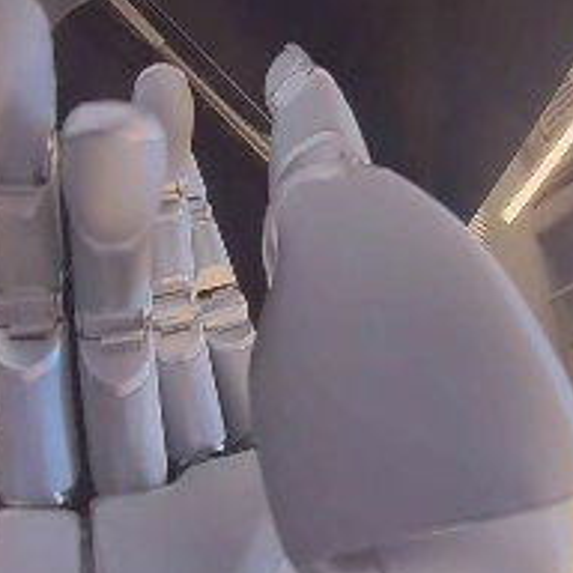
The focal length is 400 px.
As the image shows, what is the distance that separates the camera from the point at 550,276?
2660 millimetres

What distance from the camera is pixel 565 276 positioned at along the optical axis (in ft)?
8.229

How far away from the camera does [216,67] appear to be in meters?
1.063

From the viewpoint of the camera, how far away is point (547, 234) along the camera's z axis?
109.24 inches

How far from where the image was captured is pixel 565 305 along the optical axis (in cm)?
245.9

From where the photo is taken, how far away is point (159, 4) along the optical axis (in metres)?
0.988

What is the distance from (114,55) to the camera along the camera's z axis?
940 millimetres

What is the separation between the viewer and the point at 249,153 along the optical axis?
3.510ft
